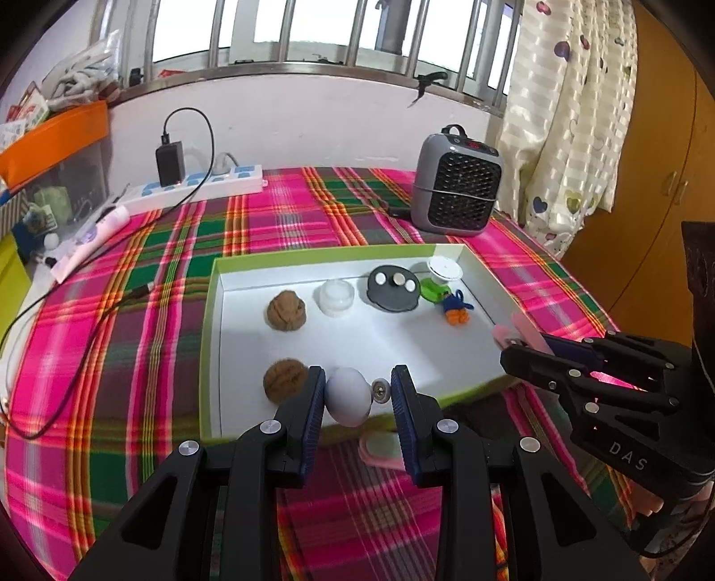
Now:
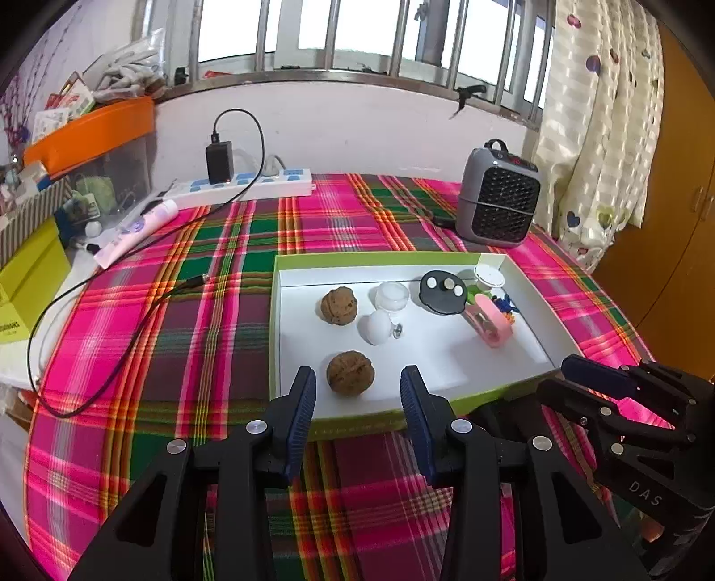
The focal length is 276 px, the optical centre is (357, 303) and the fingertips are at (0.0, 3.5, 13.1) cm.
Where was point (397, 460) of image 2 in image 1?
[345, 474]
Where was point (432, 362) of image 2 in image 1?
[380, 365]
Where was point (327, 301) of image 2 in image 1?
[274, 305]
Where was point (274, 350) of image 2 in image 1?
[208, 360]
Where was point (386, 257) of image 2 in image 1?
[333, 253]
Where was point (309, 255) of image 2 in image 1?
[253, 255]
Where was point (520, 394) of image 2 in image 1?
[479, 397]
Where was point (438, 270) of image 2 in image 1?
[388, 264]
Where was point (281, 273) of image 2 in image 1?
[222, 277]
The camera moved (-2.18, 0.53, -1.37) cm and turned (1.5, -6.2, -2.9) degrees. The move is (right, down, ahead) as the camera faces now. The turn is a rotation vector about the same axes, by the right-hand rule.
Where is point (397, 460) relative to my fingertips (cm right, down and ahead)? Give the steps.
Match in image 1: (345, 474)
Lens distortion: too large to triangulate
Estimated depth ≈ 14.7 cm
Right of the camera ≈ 2.4 cm
Down from the camera ≈ 9.5 cm
Offset = (right, down, depth) − fingertips = (2.4, 9.5, 14.7) − (0.0, 3.5, 13.1) = (2.4, 6.0, 1.6) cm
Between the fingers? no
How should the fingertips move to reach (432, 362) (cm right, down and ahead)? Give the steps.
Match in image 1: (380, 365)
Lens distortion: too large to triangulate
Estimated depth ≈ 20.1 cm
Right of the camera ≈ 5.7 cm
Down from the camera ≈ 4.5 cm
Offset = (right, down, depth) − fingertips = (5.7, 4.5, 20.1) − (0.0, 3.5, 13.1) = (5.7, 1.0, 7.0) cm
Between the fingers? no
